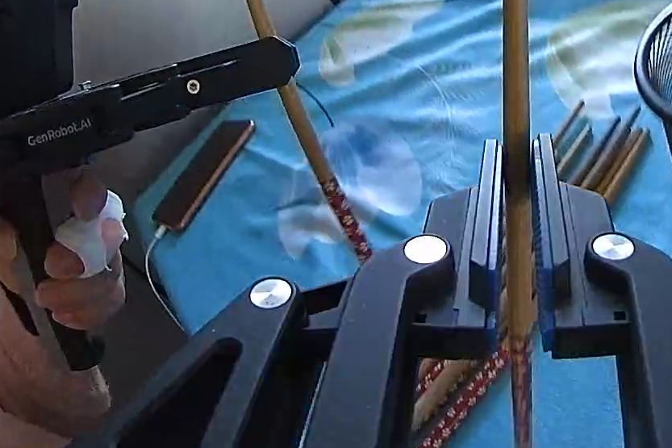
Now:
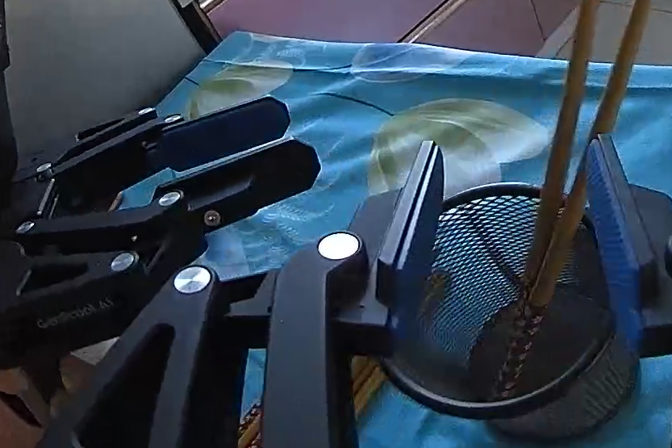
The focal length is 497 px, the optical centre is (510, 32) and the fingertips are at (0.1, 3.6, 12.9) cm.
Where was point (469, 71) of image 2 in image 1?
out of view
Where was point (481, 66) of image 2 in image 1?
out of view
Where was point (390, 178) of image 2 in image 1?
[571, 66]
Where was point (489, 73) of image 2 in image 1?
out of view
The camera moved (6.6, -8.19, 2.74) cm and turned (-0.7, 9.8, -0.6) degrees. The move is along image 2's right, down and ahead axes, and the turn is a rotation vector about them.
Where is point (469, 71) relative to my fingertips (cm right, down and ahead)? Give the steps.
In image 1: out of view, so can't triangulate
Depth: about 38.7 cm
Right of the camera = (x - centre x) * depth / focal length = (469 - 510) * 38.7 / 497 = -3.2 cm
Down from the camera = (y - centre y) * depth / focal length = (71 - 32) * 38.7 / 497 = 3.0 cm
From the fingertips = (right, down, depth) - fingertips = (-3.2, 3.0, 38.7) - (0.1, 3.6, 12.9) = (-3.3, -0.6, 25.8) cm
Between the fingers? no
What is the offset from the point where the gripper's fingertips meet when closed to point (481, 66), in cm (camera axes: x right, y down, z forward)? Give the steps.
In image 1: out of view, so can't triangulate
Depth: about 38.6 cm
Right of the camera = (x - centre x) * depth / focal length = (481 - 510) * 38.6 / 497 = -2.3 cm
Down from the camera = (y - centre y) * depth / focal length = (66 - 32) * 38.6 / 497 = 2.6 cm
From the fingertips = (right, down, depth) - fingertips = (-2.3, 2.6, 38.6) - (0.1, 3.6, 12.9) = (-2.4, -1.0, 25.7) cm
Between the fingers? no
